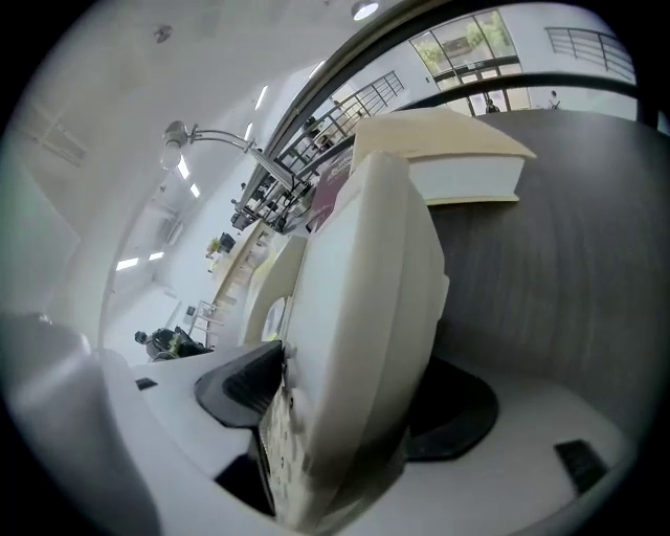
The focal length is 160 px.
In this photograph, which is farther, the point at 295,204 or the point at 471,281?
the point at 295,204

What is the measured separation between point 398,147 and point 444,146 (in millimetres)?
37

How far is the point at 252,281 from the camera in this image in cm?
41.0

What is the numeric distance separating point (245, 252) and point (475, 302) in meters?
1.433

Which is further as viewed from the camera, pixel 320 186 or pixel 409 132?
pixel 320 186

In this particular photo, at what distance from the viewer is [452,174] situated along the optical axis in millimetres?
96

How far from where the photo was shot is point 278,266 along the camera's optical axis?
0.121 meters

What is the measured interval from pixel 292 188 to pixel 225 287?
113.7 centimetres

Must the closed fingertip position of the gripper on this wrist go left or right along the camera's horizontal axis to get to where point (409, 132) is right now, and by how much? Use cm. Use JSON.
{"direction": "right", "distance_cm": 7.6}

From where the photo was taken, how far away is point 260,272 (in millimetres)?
393

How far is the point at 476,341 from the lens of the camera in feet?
0.260

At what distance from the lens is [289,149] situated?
2.229m

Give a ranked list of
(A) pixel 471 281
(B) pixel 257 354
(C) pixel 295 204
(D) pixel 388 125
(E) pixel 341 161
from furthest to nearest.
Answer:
(C) pixel 295 204
(E) pixel 341 161
(D) pixel 388 125
(A) pixel 471 281
(B) pixel 257 354

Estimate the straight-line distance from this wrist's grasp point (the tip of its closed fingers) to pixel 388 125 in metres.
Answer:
0.233

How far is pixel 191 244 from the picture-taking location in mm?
3955

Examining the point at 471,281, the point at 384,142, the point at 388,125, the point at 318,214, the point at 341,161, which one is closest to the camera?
the point at 471,281

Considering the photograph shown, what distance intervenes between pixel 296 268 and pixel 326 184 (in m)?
0.244

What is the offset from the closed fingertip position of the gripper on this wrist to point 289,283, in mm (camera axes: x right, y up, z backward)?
(-30, 40, -13)

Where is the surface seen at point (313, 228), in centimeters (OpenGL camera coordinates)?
(-4.0, 6.5, -26.2)

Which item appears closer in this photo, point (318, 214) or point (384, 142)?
point (384, 142)

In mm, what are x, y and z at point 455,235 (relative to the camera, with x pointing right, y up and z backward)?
(111, 30, -125)

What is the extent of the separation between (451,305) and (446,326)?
0.017 meters

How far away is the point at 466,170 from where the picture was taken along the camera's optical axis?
90 millimetres

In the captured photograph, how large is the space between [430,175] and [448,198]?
0.028 metres

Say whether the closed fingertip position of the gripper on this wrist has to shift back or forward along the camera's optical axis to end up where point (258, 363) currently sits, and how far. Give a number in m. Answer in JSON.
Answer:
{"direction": "back", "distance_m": 0.033}

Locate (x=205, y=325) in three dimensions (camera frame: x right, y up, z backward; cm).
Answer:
(-366.2, -162.6, -348.4)

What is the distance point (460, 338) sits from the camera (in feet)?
0.289
